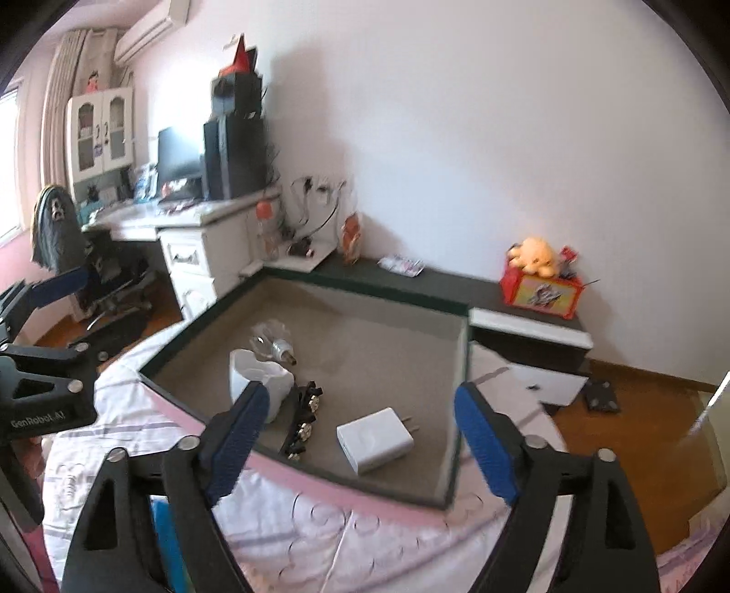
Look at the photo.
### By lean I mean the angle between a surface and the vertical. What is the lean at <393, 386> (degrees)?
88 deg

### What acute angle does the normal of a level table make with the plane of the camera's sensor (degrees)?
32 deg

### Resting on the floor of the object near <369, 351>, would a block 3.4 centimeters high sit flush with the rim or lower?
Yes

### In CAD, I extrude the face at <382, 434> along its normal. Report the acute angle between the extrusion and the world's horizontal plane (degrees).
89 deg

